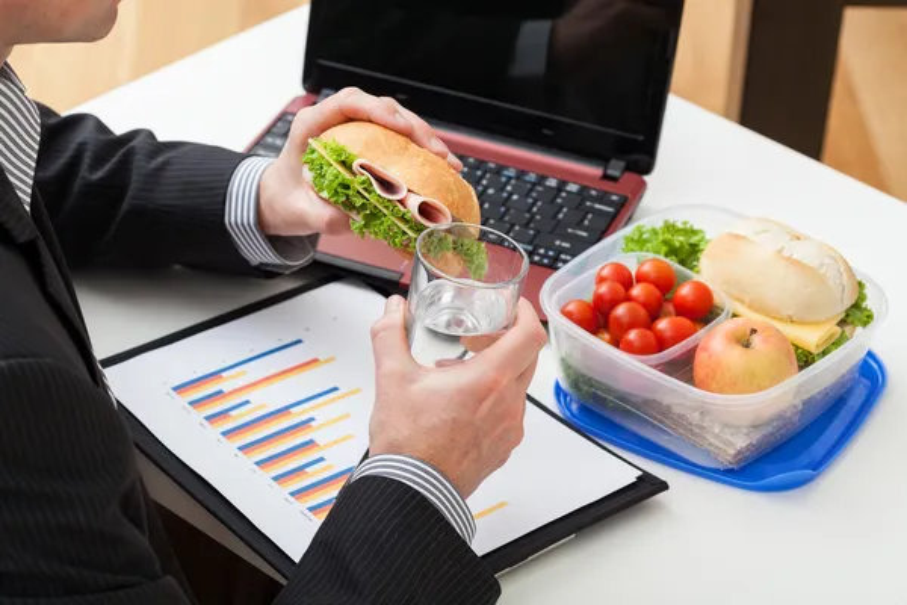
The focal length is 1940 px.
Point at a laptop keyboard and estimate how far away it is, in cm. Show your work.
Pixel: (520, 204)
Edge pixels: (263, 135), (605, 229)
Apparent size = √((605 - 263)² + (229 - 135)²) = 355 px
True size ≈ 27.1 cm
Distance from the camera = focal length × true size / apparent size = 1940 × 27.1 / 355 = 148.1 cm
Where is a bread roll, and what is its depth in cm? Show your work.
Pixel: (780, 273)
Edge pixels: (705, 250), (856, 295)
Apparent size = √((856 - 705)² + (295 - 250)²) = 158 px
True size ≈ 10.9 cm
Distance from the camera = focal length × true size / apparent size = 1940 × 10.9 / 158 = 133.8 cm
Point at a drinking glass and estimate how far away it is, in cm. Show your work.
Pixel: (461, 291)
Edge pixels: (427, 365), (492, 229)
Apparent size = √((492 - 427)² + (365 - 229)²) = 151 px
True size ≈ 9.3 cm
Distance from the camera = focal length × true size / apparent size = 1940 × 9.3 / 151 = 119.5 cm
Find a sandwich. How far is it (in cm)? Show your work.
Pixel: (396, 191)
Edge pixels: (313, 138), (486, 251)
Apparent size = √((486 - 313)² + (251 - 138)²) = 207 px
True size ≈ 13.4 cm
Distance from the camera = focal length × true size / apparent size = 1940 × 13.4 / 207 = 125.6 cm
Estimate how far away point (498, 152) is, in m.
1.561
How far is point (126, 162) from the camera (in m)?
1.452
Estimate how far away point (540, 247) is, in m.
1.444
